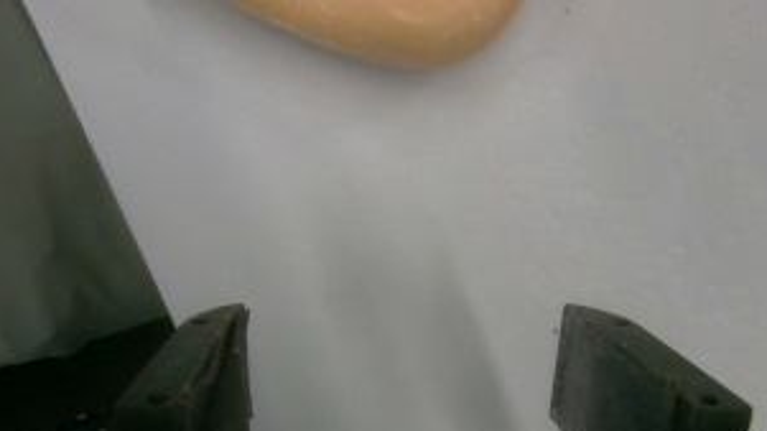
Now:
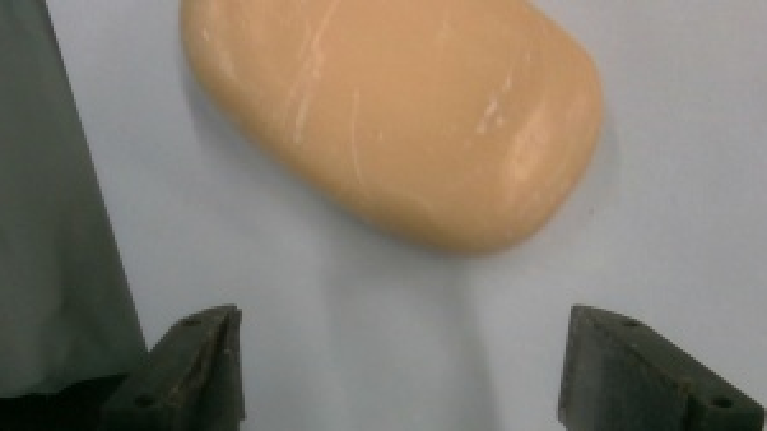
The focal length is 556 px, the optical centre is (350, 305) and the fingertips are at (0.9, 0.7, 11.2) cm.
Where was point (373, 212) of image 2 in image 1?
[333, 32]
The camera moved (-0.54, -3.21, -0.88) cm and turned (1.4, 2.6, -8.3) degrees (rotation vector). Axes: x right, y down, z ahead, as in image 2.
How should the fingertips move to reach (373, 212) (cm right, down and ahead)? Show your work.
Match in image 1: (333, 32)
Lens distortion: small
With the camera's turn undone = (333, 32) rotated by (-1.4, -2.6, 8.3) degrees = (346, 47)
Shift in y = 47 − 212 = -165 px
Pixels from centre = 47 − 305 = -258 px
Depth = (focal length × move down − pixels from centre × move ahead) ÷ shift = (556 × (-3.21) − (-258) × (-0.88)) ÷ (-165) = (-1784.76 − 227.04) ÷ (-165) = -2011.8 ÷ (-165) = 12.2 cm
Right of the camera = (x − centre x) × depth ÷ focal length = (373 − 350) × 12.2 ÷ 556 = 0.5 cm
Down from the camera = (y − centre y) × depth ÷ focal length = (212 − 305) × 12.2 ÷ 556 = -2.0 cm
Offset = (right, down, depth) − fingertips = (0.5, -2.0, 12.2) − (0.9, 0.7, 11.2) = (-0.4, -2.7, 1.0) cm
Between the fingers? no
